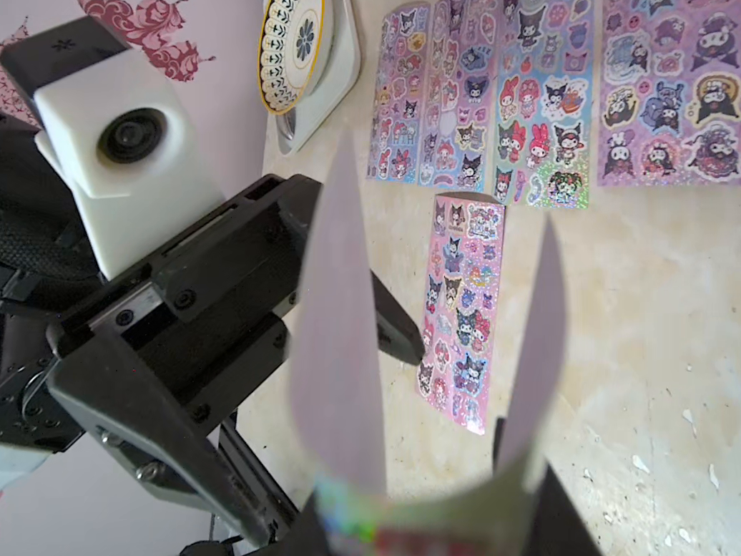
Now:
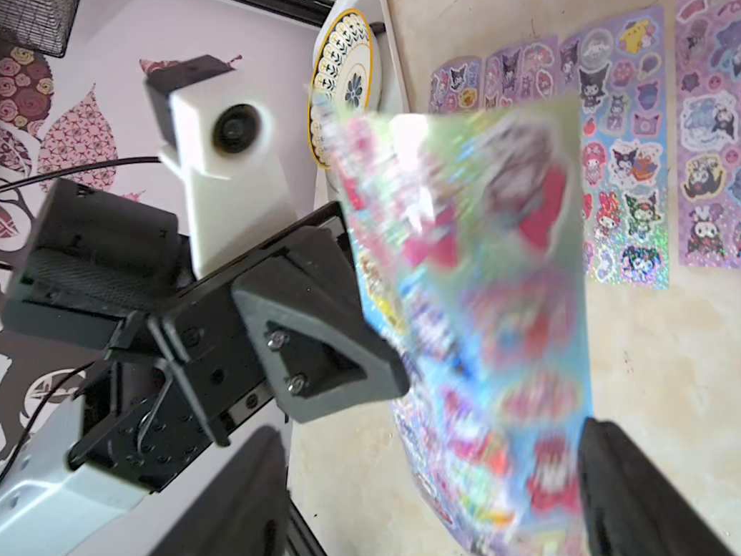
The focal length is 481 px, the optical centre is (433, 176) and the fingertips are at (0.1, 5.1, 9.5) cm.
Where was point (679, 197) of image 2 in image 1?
[599, 127]
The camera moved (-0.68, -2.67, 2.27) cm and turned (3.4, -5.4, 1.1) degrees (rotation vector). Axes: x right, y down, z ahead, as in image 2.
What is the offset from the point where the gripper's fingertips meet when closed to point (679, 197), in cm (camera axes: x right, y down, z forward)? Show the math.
Match in image 1: (599, 127)
Lens distortion: small, but non-square pixels can throw off triangulation
Depth ≈ 28.9 cm
Right of the camera = (x - centre x) * depth / focal length = (679 - 433) * 28.9 / 481 = 14.8 cm
Down from the camera = (y - centre y) * depth / focal length = (197 - 176) * 28.9 / 481 = 1.3 cm
Offset = (right, down, depth) - fingertips = (14.8, 1.3, 28.9) - (0.1, 5.1, 9.5) = (14.7, -3.8, 19.4) cm
If I closed now, would that point be between the fingertips? no
